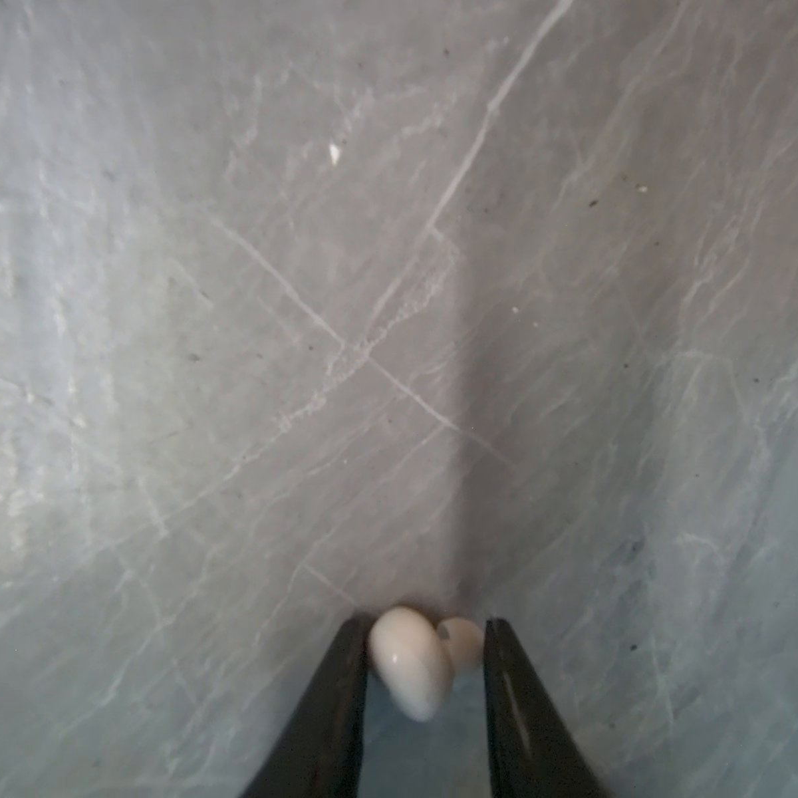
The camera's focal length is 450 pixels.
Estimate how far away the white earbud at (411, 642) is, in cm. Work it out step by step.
True size ≈ 1.9 cm
Edges: (381, 615), (453, 680)
Apparent size = √((453 − 381)² + (680 − 615)²) = 97 px
Distance from the camera = focal length × true size / apparent size = 450 × 1.9 / 97 = 8.8 cm
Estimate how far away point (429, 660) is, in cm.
9.0
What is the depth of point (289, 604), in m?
0.09
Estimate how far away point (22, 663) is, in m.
0.08
